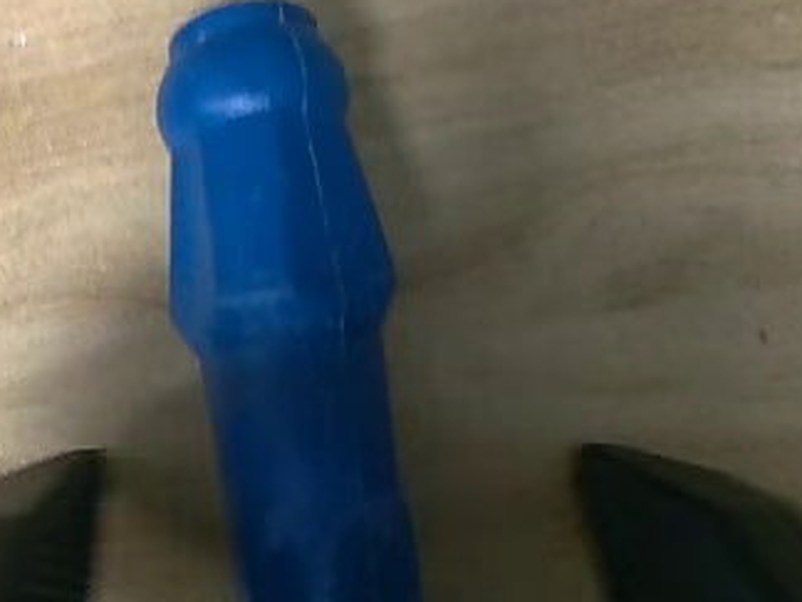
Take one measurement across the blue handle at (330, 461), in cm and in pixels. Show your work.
Real span ≈ 1.7 cm
Edge pixels: (220, 475), (397, 453)
Span in the image = √((397 − 220)² + (475 − 453)²) = 178 px
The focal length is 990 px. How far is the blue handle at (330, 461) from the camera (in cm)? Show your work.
Depth = focal length × real span / span in the image = 990 × 1.7 / 178 = 9.5 cm
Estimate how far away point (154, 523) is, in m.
0.106
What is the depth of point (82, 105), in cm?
10.8
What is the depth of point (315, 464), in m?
0.090
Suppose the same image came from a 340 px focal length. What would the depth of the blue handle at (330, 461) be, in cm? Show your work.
Depth = focal length × real span / span in the image = 340 × 1.7 / 178 = 3.2 cm
